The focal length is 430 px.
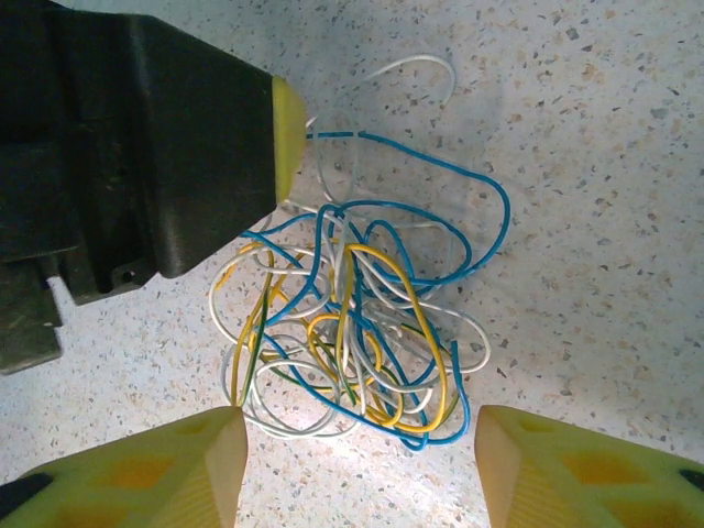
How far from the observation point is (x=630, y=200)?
0.443 feet

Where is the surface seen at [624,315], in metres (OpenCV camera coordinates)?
(0.085, 0.015, 0.133)

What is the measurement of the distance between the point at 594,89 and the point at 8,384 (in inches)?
14.87

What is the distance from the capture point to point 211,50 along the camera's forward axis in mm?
95

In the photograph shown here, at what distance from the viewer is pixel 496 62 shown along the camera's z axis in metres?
0.158

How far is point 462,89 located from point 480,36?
0.021 metres

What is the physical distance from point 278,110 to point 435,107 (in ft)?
0.252

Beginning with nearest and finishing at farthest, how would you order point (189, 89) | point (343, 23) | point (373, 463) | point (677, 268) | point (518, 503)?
point (518, 503) → point (189, 89) → point (677, 268) → point (373, 463) → point (343, 23)

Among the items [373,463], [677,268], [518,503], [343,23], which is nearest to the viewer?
[518,503]

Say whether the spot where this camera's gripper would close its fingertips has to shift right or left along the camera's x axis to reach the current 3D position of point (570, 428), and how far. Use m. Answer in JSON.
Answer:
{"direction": "right", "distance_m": 0.038}

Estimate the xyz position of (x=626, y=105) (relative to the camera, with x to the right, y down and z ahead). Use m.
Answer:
(0.088, -0.053, 0.137)

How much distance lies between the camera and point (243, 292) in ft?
0.669

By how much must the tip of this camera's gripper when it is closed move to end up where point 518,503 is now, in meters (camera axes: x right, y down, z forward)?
(0.026, 0.005, -0.022)

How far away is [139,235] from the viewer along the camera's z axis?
105 mm

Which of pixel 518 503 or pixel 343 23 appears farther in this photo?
pixel 343 23

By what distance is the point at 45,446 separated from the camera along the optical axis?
0.267 meters

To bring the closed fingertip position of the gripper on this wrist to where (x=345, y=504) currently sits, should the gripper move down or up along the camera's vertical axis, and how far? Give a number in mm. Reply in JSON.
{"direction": "down", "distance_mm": 60}

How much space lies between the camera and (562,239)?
0.470ft

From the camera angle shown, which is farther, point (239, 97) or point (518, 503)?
point (239, 97)

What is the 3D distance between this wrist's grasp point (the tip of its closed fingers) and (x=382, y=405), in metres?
0.074

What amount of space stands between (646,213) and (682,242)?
0.013 m

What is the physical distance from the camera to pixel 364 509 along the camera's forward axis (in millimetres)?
168

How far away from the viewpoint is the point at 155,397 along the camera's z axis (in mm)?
226

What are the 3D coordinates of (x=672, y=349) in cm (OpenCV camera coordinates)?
(9.5, 2.4, 12.7)

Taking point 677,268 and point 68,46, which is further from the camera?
point 677,268

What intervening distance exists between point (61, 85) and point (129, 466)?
0.069 metres

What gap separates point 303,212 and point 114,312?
0.449 feet
